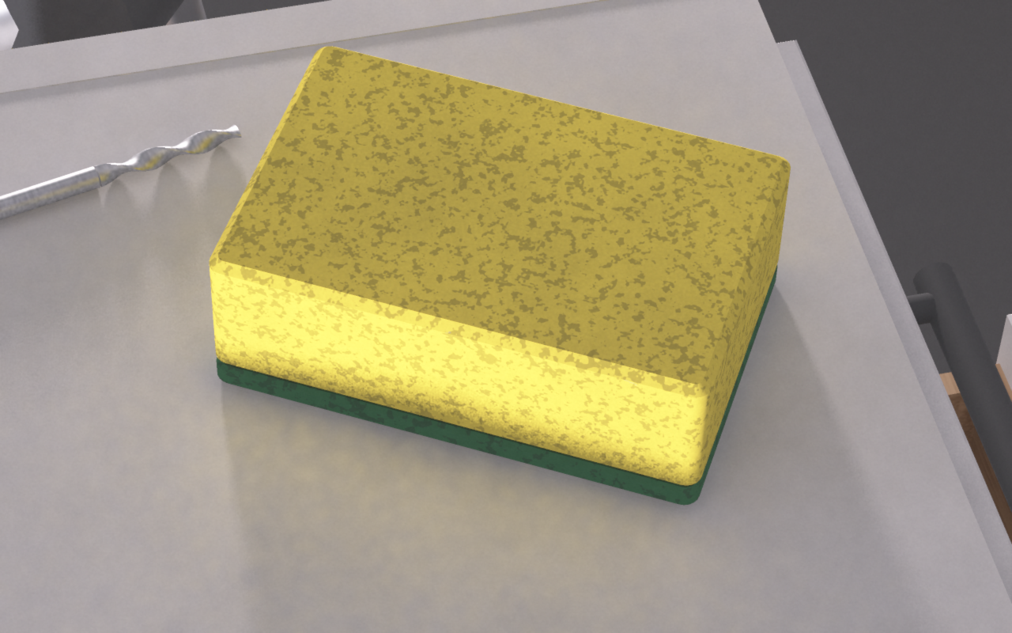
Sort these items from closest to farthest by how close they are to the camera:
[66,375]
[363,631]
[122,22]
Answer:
[363,631] → [66,375] → [122,22]

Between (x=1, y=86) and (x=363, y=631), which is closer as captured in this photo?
(x=363, y=631)

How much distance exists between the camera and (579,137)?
0.703 m

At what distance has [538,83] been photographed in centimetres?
77.0

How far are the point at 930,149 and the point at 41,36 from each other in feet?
5.261

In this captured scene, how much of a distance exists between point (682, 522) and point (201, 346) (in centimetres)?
11.7

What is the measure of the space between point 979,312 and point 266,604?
1.725 m

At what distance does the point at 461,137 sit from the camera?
702mm

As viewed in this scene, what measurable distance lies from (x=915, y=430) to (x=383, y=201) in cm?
12.8

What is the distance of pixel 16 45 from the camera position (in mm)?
925

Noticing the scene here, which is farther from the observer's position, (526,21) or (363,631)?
(526,21)

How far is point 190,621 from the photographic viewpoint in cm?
66.5

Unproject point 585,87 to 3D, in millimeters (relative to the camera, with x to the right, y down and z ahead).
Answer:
(19, -56, 769)

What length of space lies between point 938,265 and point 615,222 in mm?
162

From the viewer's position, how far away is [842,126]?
246.6 cm

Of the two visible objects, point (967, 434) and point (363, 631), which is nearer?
point (363, 631)

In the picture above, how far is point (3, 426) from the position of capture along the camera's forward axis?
0.697m

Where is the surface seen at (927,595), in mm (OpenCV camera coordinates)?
(90, 59, 674)

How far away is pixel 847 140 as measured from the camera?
245.6 centimetres

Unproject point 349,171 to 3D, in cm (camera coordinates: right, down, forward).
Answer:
(-3.4, -3.2, 69.5)

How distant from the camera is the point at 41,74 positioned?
76.7cm

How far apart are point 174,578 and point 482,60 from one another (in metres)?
0.169

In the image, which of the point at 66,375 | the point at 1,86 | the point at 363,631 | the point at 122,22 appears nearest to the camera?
the point at 363,631
